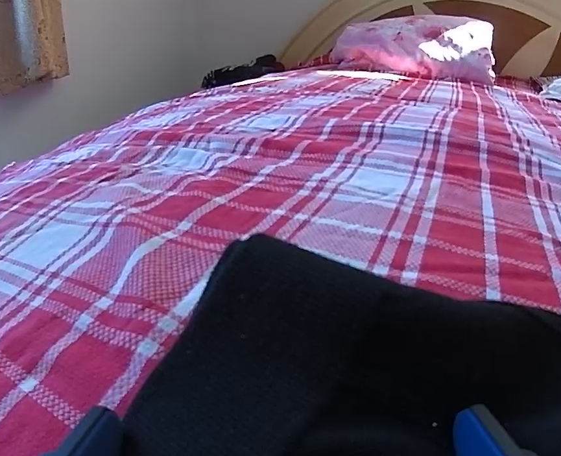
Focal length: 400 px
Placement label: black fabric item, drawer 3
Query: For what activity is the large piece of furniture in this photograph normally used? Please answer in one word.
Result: Sleeping
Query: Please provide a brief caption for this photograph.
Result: Black fabric on a plaid-covered bed
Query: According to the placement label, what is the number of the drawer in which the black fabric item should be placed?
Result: The black fabric item should be placed in drawer 3.
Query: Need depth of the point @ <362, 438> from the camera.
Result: approximately 3.3 in
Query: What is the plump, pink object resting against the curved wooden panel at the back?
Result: A pillow
